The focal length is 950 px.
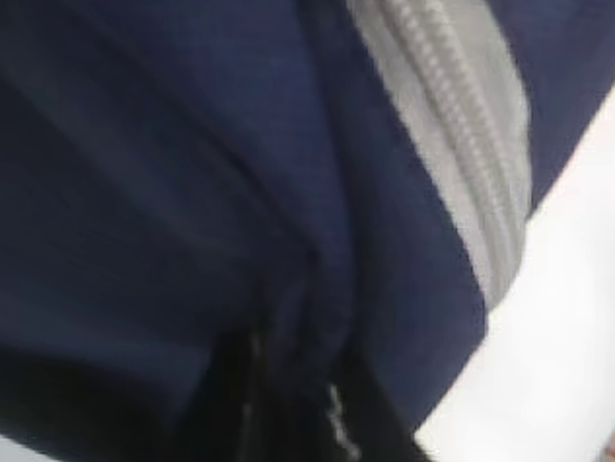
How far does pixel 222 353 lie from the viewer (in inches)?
4.36

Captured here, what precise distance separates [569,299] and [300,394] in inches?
9.28

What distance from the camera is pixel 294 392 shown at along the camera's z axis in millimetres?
106

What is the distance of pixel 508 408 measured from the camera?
0.309 metres

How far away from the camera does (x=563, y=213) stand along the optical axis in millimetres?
328

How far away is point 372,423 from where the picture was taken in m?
0.095

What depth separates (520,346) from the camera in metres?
0.315

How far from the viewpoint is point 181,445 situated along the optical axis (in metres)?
0.091

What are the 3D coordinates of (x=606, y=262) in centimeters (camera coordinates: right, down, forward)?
(10.1, 1.0, 33.1)

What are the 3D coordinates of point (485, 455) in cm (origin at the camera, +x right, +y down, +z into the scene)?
(5.4, 6.8, 30.4)

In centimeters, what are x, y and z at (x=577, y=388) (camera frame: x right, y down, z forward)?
(8.6, 5.0, 31.9)

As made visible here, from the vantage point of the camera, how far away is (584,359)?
1.054 ft

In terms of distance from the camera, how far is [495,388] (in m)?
0.309
